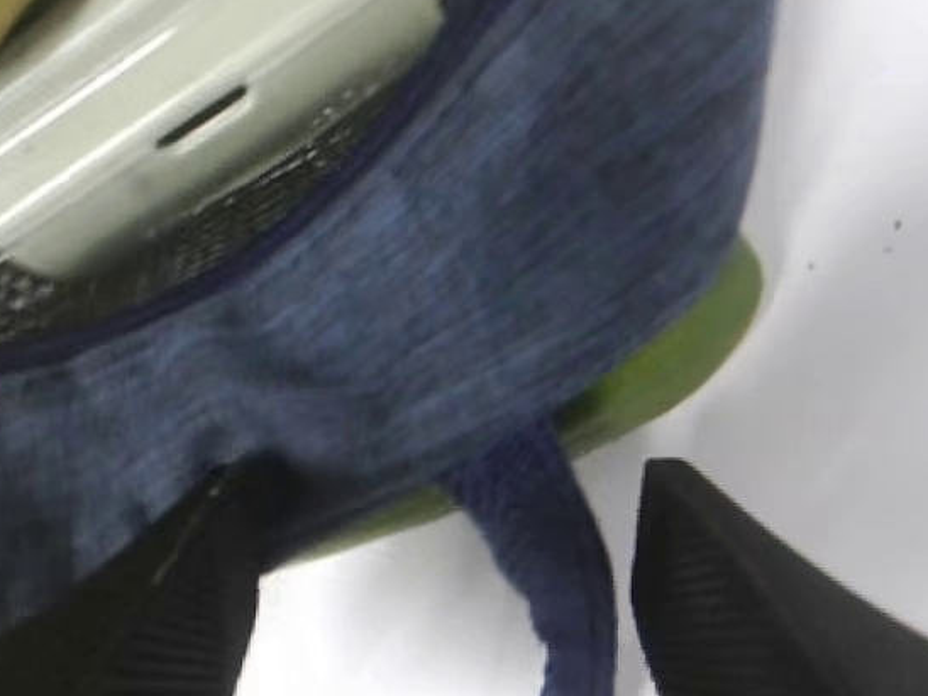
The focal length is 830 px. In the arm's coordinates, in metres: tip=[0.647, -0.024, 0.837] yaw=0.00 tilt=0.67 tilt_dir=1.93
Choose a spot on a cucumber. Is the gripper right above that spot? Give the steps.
Cucumber: at (678, 364)
Going straight down, the gripper lands at: (474, 514)
Gap right in the image: about 0.035 m
Gap up in the image: about 0.027 m
Image right, in the arm's axes = (cos(yaw), sin(yaw)) = (cos(0.00), sin(0.00)) = (1.000, 0.000)
Image up, in the arm's axes = (-sin(yaw), cos(yaw)) = (0.000, 1.000)
Move = gap right * image right + gap up * image up = 0.035 * (1.000, 0.000) + 0.027 * (0.000, 1.000) = (0.035, 0.027) m
New position = tip + move = (0.647, -0.024) + (0.035, 0.027) = (0.682, 0.003) m
Distance to move = sqrt(0.035^2 + 0.027^2) = 0.044 m
Lined up (within 0.02 m)? 0.044 >= 0.02, so no
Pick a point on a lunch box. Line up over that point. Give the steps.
Lunch box: at (180, 104)
Going straight down, the gripper lands at: (474, 514)
Gap right in the image: about -0.045 m
Gap up in the image: about 0.068 m
Image right, in the arm's axes = (cos(yaw), sin(yaw)) = (cos(0.00), sin(0.00)) = (1.000, 0.000)
Image up, in the arm's axes = (-sin(yaw), cos(yaw)) = (0.000, 1.000)
Move = gap right * image right + gap up * image up = -0.045 * (1.000, 0.000) + 0.068 * (0.000, 1.000) = (-0.045, 0.068) m
New position = tip + move = (0.647, -0.024) + (-0.045, 0.068) = (0.602, 0.044) m
Distance to move = sqrt((-0.045)^2 + 0.068^2) = 0.082 m
Lined up to begin with (within 0.02 m)? 0.082 >= 0.02, so no
